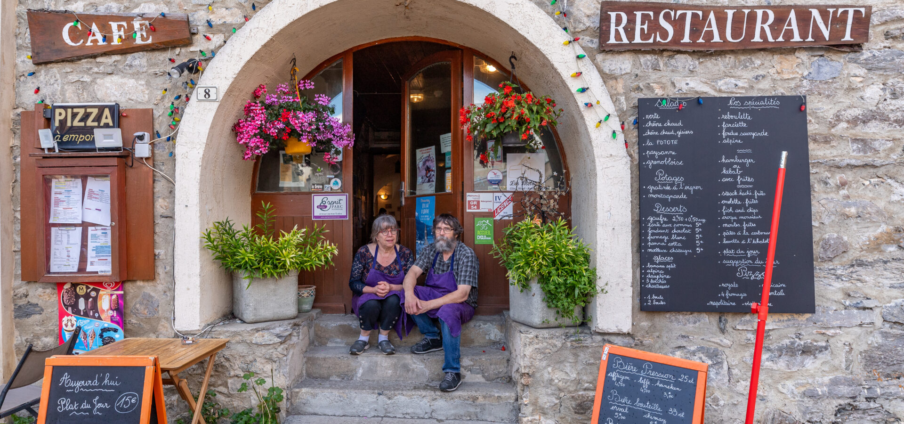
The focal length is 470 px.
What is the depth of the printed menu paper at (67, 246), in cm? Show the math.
Edges: (65, 227), (65, 272)
Actual size ~ 34.0 cm
Size in the image = 272 - 227 = 45 px
Depth = focal length * actual size / size in the image = 470 * 34.0 / 45 = 355.1 cm
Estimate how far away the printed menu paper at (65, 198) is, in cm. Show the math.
Edges: (66, 178), (66, 223)
Actual size ~ 34.0 cm
Size in the image = 223 - 178 = 45 px
Depth = focal length * actual size / size in the image = 470 * 34.0 / 45 = 355.1 cm
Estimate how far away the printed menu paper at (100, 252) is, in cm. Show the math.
Edges: (100, 225), (100, 274)
Actual size ~ 36.3 cm
Size in the image = 274 - 225 = 49 px
Depth = focal length * actual size / size in the image = 470 * 36.3 / 49 = 348.2 cm
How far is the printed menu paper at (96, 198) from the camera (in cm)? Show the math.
Edges: (96, 177), (96, 223)
Actual size ~ 34.9 cm
Size in the image = 223 - 177 = 46 px
Depth = focal length * actual size / size in the image = 470 * 34.9 / 46 = 356.6 cm
